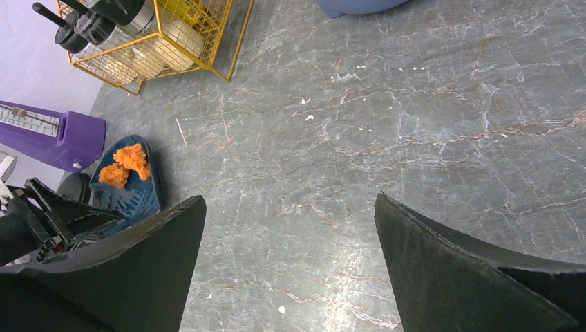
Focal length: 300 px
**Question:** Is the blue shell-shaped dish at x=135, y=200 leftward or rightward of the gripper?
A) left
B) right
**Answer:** A

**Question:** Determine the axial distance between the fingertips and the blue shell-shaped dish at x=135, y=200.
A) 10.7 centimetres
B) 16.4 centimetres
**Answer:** B

